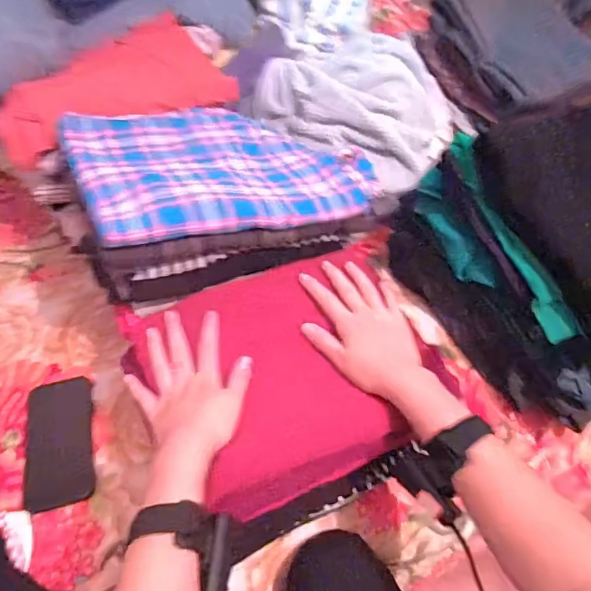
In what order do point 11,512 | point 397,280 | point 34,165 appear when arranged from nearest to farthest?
point 11,512 < point 34,165 < point 397,280

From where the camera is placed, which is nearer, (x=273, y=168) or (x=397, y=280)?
(x=273, y=168)

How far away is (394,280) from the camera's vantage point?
2.501 ft

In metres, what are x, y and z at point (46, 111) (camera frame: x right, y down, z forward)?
(-0.340, -0.251, 0.670)

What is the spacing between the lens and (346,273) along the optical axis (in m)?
0.578

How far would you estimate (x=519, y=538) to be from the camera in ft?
1.179

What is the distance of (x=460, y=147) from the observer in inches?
23.93

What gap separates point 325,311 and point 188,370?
0.534ft

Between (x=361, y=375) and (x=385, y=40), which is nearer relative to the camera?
(x=361, y=375)

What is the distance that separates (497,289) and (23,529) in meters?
0.612

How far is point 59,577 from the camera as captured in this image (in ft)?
1.696

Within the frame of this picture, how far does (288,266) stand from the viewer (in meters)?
0.589

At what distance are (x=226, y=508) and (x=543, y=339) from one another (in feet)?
1.279

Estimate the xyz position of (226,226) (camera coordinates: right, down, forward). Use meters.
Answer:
(-0.077, -0.077, 0.547)

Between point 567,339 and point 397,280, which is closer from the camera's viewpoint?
point 567,339

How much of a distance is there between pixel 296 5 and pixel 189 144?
53.8cm

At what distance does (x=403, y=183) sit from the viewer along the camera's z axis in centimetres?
82.9

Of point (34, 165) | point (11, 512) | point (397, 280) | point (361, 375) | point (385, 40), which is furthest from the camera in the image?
point (385, 40)

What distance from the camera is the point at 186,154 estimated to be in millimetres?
643

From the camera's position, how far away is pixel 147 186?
553 millimetres

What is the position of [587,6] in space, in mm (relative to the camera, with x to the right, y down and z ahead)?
(1128, -1115, 1893)

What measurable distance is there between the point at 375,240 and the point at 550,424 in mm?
375

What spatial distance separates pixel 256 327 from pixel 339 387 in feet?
0.371
